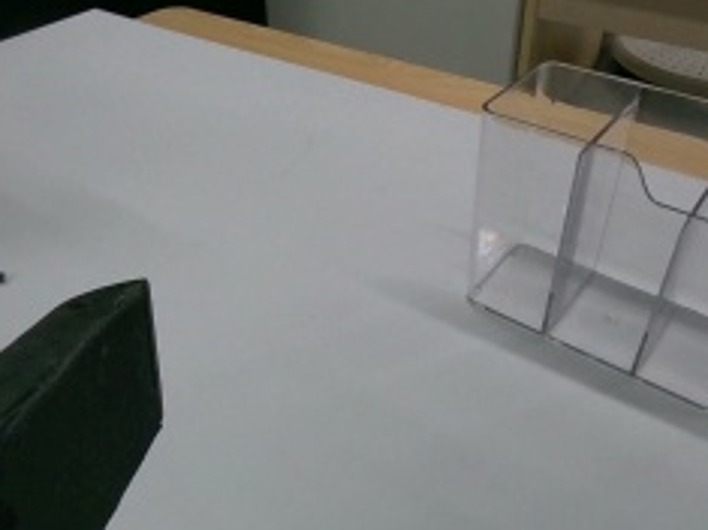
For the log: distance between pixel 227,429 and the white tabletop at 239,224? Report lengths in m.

0.14 meters

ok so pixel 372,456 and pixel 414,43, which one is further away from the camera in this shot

pixel 414,43

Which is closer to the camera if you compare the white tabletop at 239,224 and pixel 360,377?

pixel 360,377

